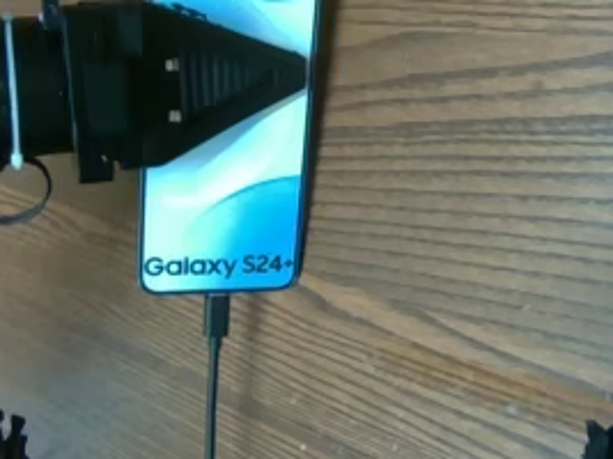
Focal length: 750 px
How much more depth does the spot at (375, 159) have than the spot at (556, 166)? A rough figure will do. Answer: 51 mm
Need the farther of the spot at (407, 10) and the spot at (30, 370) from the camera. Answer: The spot at (30, 370)
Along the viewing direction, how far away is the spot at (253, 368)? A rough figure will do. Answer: 392 mm
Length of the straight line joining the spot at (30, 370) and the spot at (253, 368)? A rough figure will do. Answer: 212 mm
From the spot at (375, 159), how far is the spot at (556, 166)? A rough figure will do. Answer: 84 mm
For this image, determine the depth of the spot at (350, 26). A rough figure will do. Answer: 342 mm
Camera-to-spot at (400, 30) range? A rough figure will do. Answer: 325 mm
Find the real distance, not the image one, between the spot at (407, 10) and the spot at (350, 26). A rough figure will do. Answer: 31 mm
